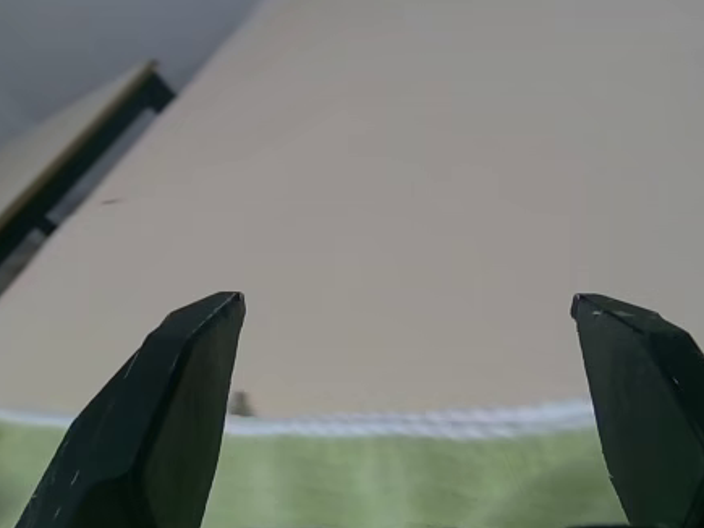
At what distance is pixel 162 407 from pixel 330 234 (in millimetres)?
327

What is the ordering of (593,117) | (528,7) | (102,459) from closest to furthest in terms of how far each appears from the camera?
(102,459), (593,117), (528,7)

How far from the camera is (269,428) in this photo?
284 millimetres

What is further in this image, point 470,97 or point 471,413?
point 470,97

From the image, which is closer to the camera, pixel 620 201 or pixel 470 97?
pixel 620 201

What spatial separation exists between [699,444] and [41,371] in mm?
510

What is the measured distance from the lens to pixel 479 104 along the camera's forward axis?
434 millimetres

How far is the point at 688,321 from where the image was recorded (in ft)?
0.733

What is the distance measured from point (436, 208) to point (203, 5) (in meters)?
1.410

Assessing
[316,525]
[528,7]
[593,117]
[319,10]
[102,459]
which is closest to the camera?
[102,459]

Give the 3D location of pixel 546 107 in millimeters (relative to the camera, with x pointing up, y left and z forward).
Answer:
(94, -117, 383)

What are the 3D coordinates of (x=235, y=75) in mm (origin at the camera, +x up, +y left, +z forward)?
(281, 174, 939)

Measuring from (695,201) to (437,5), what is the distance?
0.466 metres

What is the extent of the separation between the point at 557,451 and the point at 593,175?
0.160 metres

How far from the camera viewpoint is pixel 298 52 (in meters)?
0.831

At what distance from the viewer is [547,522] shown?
185 mm

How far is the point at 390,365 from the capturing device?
28.6 cm

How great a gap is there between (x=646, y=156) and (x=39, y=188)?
3.940 feet

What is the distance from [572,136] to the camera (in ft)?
1.136

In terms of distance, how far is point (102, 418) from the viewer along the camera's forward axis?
0.082 metres

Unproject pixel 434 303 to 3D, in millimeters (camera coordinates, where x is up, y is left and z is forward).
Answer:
(-19, -39, 302)

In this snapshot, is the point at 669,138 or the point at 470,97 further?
the point at 470,97

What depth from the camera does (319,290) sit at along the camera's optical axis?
0.364 m
